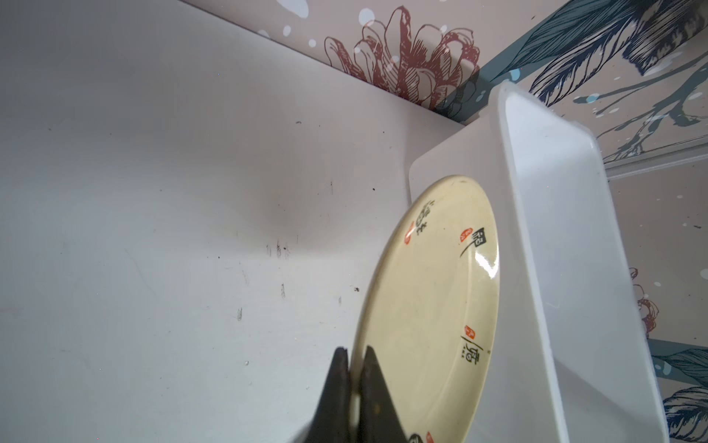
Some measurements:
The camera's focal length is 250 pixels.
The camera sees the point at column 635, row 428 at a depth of 13.4 in.
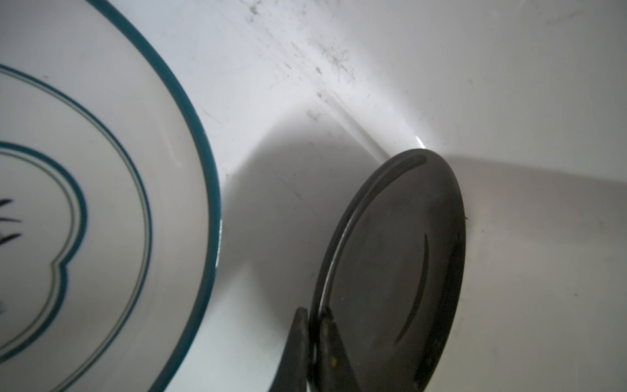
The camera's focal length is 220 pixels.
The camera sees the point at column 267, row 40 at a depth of 5.0 in.
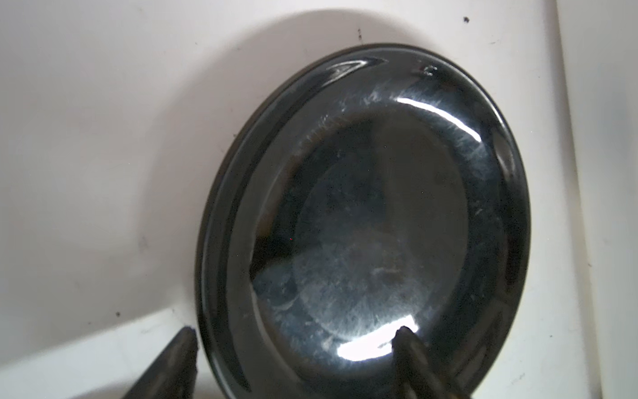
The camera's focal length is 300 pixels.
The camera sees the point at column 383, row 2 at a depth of 4.9 in.
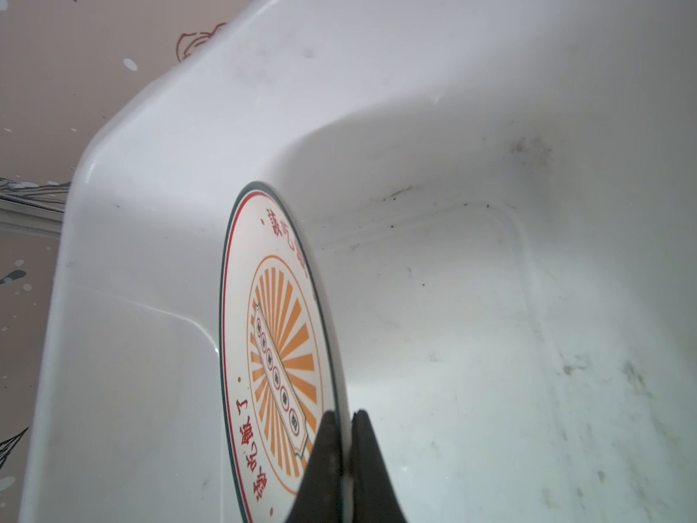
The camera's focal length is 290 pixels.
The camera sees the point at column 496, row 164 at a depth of 7.5 in.
